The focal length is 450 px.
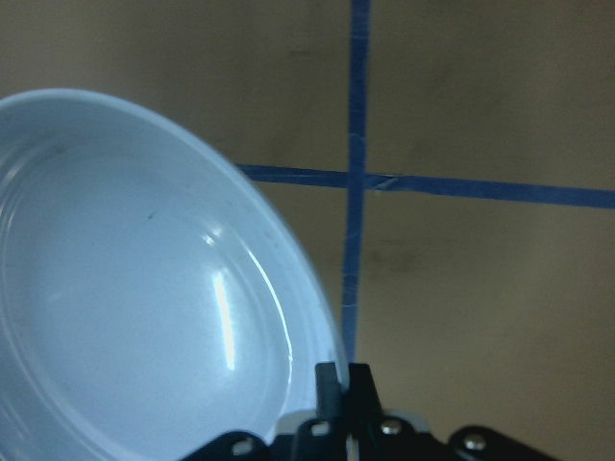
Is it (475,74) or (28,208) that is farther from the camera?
(475,74)

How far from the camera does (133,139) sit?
182mm

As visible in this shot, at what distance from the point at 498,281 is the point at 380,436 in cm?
18.0

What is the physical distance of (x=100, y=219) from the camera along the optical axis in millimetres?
197

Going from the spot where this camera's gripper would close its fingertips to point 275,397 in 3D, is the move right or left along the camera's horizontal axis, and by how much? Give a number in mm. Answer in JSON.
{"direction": "left", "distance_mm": 26}

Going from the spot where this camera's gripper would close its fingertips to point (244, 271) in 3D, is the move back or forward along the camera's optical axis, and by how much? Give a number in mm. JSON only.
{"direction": "forward", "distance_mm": 33}

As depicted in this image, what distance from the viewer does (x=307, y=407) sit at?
187mm

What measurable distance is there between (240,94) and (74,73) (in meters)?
0.11

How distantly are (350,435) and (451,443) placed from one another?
1.22 inches

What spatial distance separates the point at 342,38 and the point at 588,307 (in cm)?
20.4

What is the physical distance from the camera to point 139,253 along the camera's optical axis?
0.20 m

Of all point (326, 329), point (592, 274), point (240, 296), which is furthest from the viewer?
point (592, 274)

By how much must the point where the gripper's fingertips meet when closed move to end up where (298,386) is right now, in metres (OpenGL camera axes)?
(-0.016, -0.008, -0.027)

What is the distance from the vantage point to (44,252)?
0.20 m

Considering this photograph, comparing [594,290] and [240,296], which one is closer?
[240,296]

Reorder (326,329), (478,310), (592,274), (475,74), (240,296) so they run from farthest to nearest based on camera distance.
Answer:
1. (478,310)
2. (592,274)
3. (475,74)
4. (240,296)
5. (326,329)

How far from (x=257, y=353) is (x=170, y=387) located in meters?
0.04

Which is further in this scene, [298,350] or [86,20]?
[86,20]

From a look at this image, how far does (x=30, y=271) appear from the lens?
0.21m

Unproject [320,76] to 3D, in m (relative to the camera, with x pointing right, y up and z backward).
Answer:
(0.006, 0.084, -0.244)

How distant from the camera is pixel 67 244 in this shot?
20.4 cm

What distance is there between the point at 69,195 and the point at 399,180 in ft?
0.55

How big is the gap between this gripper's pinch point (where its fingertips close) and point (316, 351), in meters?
0.02

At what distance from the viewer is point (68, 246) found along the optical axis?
0.20m

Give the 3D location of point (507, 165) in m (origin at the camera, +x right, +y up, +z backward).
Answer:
(0.106, 0.035, -0.238)

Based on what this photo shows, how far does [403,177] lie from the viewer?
25.3 cm

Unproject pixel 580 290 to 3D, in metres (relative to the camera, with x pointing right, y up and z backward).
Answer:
(0.153, -0.034, -0.252)
